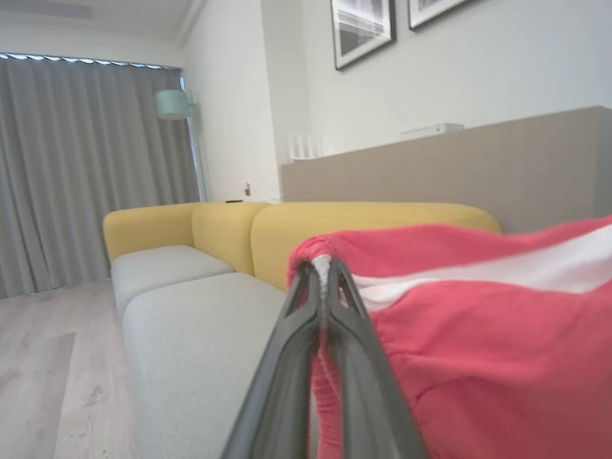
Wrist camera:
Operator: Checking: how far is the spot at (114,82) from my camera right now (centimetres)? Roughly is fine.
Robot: Depth: 303 cm.
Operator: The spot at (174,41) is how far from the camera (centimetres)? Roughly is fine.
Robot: 322 cm from the camera.
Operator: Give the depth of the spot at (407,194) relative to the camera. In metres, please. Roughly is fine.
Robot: The depth is 1.11 m.
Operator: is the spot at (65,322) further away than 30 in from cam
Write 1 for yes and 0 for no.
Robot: 1
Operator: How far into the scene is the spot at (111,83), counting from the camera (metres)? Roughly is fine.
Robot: I'd estimate 3.02 m.
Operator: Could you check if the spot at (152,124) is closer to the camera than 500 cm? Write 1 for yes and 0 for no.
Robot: 1
